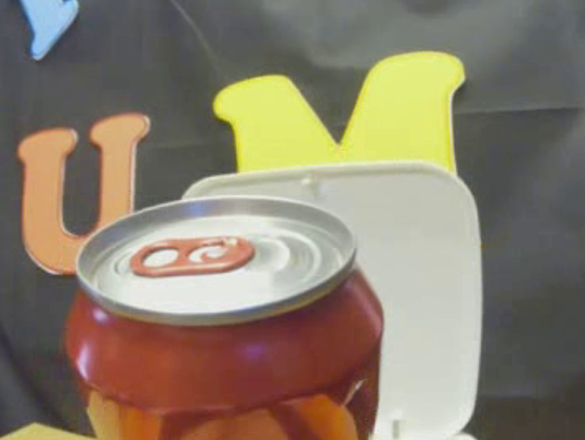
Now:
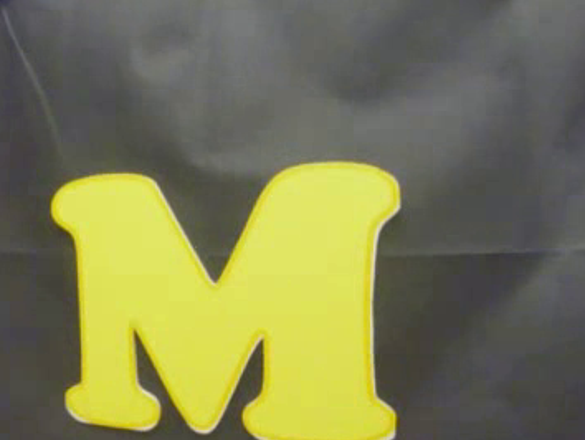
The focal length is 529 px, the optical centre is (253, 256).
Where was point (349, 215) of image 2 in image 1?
[430, 87]
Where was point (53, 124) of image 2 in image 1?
[209, 50]
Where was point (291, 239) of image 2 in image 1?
[390, 107]
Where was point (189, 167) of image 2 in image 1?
[312, 66]
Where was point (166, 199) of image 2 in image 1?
[298, 89]
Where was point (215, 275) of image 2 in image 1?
[338, 138]
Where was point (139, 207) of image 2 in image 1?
[280, 96]
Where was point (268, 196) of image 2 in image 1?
[371, 78]
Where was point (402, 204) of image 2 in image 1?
[467, 76]
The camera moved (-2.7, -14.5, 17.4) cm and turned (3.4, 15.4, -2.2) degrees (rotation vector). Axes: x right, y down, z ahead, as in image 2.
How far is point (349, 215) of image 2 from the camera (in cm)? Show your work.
Match in image 1: (430, 87)
Lens distortion: too large to triangulate
Depth ~ 45.8 cm
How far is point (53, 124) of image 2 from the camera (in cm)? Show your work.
Match in image 1: (209, 50)
Lens distortion: too large to triangulate
Depth ~ 53.8 cm
